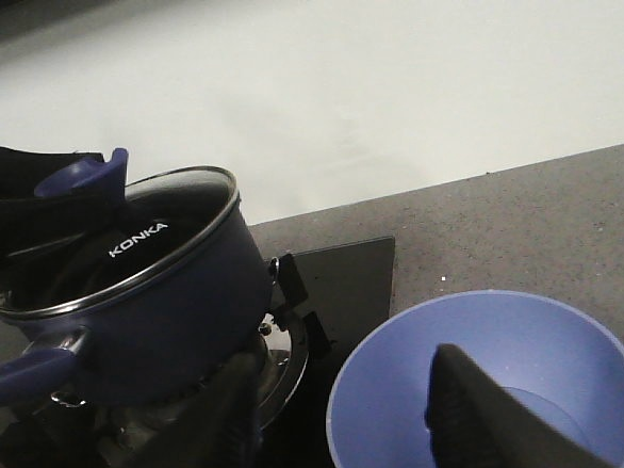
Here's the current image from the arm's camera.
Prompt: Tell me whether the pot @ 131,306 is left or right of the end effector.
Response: left

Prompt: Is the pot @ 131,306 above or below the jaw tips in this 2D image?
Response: above

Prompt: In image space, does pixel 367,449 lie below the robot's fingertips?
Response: yep

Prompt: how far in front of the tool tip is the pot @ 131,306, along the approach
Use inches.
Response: 6.6 inches

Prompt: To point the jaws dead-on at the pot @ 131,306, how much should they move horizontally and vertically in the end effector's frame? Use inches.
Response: left: 4.7 inches / down: 2.6 inches

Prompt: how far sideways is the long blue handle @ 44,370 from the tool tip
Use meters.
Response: left: 0.157 meters

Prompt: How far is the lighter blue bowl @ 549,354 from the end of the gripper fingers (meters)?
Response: 0.219 meters

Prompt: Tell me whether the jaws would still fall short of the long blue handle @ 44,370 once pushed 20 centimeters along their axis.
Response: nope

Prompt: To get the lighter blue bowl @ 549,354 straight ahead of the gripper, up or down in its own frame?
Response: down

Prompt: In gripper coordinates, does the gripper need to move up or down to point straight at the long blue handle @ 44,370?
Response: down

